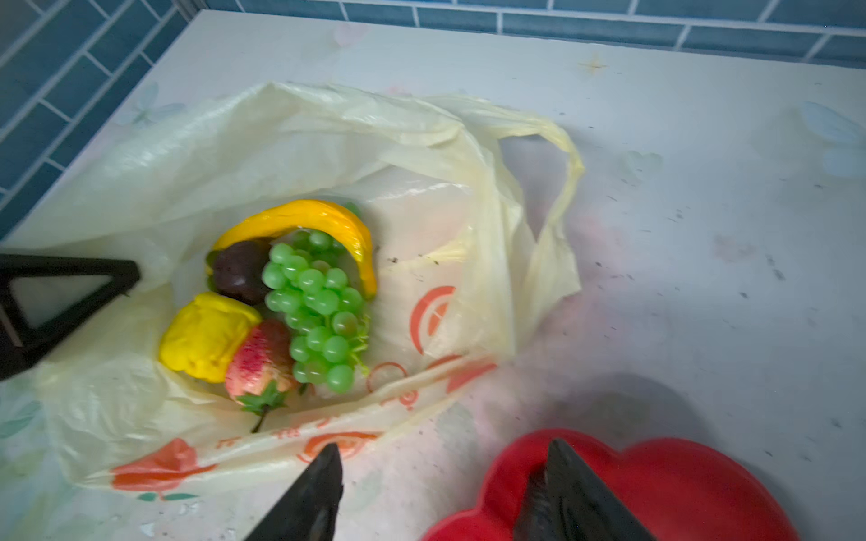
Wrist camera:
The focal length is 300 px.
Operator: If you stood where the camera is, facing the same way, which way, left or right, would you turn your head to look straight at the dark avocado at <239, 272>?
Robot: left
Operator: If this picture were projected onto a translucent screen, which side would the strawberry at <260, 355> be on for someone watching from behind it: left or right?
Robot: right
